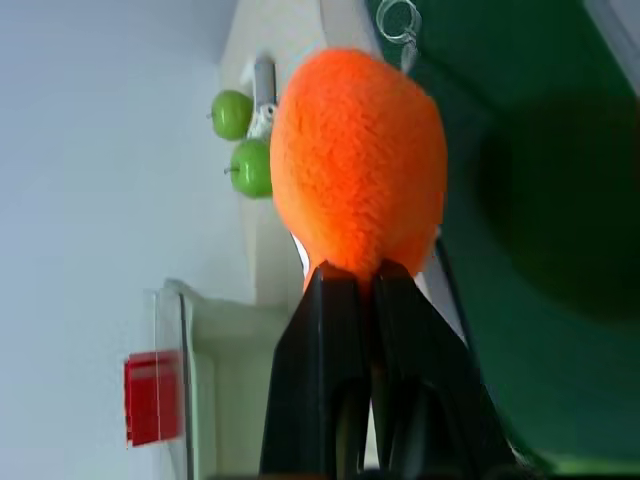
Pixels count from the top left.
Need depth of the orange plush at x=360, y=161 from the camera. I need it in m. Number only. 0.085
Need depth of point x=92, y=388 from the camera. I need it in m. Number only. 0.519
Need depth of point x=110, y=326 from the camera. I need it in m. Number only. 0.554
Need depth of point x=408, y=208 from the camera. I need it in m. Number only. 0.089
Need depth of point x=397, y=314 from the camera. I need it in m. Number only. 0.071
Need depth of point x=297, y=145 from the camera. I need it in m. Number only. 0.090
